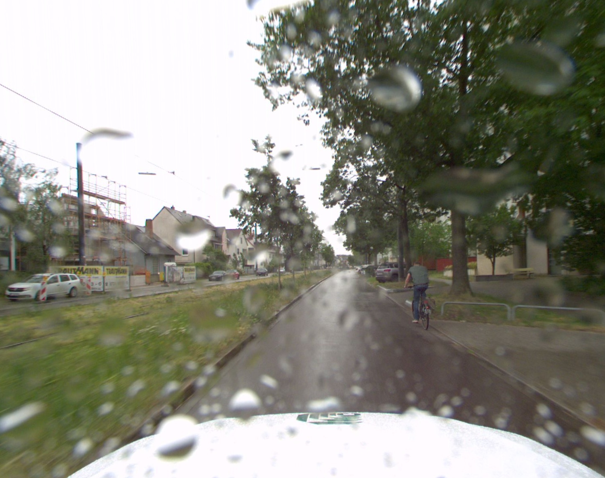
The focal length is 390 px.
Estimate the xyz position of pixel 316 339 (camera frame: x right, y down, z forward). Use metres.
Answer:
(0.32, 2.10, 8.17)

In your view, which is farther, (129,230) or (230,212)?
(129,230)

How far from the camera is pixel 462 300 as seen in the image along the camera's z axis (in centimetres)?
1211

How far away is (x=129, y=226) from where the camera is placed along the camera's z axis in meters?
46.3

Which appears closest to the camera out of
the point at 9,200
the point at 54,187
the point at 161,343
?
the point at 161,343

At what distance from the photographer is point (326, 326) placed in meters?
9.72

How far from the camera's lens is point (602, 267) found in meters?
13.1

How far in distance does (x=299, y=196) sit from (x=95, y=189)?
28312 millimetres

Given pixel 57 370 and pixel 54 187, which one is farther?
pixel 54 187

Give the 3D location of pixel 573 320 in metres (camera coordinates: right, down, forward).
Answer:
(6.39, 1.88, 8.79)

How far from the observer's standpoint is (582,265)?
14.0m

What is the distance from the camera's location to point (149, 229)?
184 ft

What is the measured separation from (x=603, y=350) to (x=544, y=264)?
25.7 metres

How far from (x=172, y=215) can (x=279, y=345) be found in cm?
6349

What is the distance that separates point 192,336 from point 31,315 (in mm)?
10285

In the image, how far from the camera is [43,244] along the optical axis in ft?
95.2

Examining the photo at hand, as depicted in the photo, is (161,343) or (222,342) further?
(222,342)

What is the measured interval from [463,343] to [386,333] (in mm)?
1925

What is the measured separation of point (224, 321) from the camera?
25.7 ft

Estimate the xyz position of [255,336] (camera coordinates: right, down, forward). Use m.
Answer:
(-1.03, 2.13, 8.62)

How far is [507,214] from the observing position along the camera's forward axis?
25983 millimetres

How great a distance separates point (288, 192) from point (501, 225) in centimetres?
1617

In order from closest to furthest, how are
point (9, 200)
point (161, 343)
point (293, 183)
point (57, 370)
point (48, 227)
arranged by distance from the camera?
point (57, 370) → point (161, 343) → point (293, 183) → point (9, 200) → point (48, 227)
